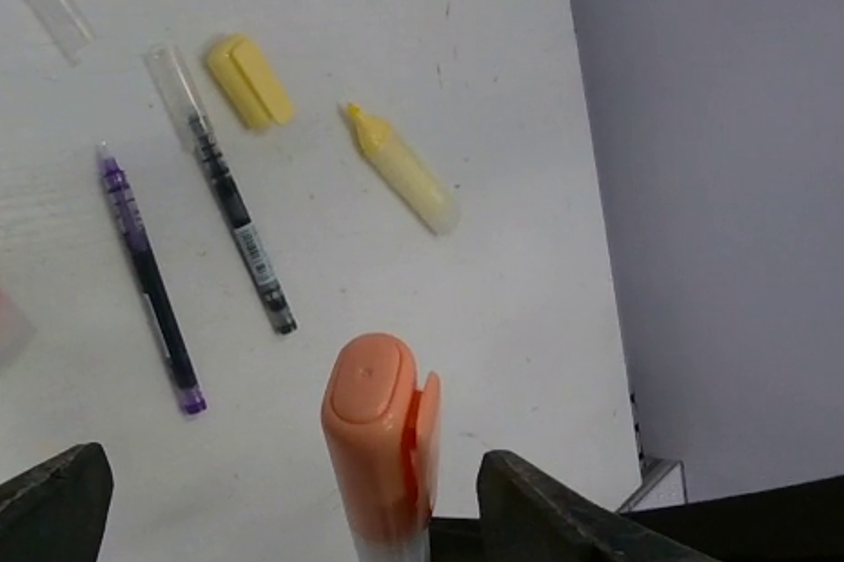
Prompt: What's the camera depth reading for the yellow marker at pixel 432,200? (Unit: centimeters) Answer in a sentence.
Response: The yellow marker at pixel 432,200 appears at a camera distance of 42.2 cm.

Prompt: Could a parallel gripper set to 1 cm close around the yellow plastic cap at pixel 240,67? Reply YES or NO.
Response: NO

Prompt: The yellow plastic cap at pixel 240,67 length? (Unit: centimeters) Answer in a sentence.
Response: The physical length of the yellow plastic cap at pixel 240,67 comes to roughly 4.3 cm.

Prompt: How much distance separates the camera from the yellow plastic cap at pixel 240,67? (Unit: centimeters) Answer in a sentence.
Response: The image puts the yellow plastic cap at pixel 240,67 at a depth of 32.4 cm.

